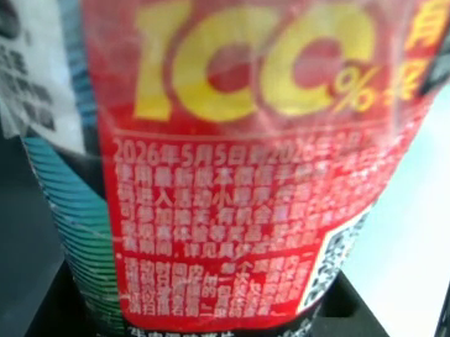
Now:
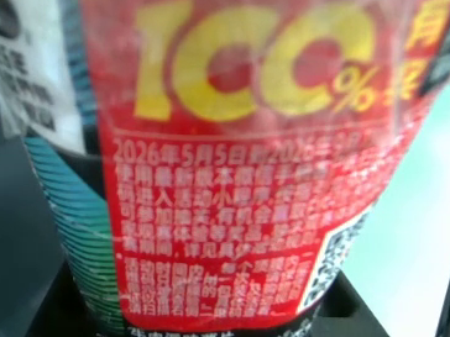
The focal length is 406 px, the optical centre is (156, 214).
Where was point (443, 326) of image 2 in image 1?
[446, 319]
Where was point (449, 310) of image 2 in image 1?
out of view
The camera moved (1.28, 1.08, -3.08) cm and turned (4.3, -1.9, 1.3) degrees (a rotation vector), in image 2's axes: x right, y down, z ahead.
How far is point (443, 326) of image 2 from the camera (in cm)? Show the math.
Same point in image 1: (446, 319)
Lens distortion: too large to triangulate
Estimated depth ≈ 43.9 cm
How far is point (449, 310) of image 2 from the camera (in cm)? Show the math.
Same point in image 1: out of view, so can't triangulate
Estimated depth ≈ 44.0 cm
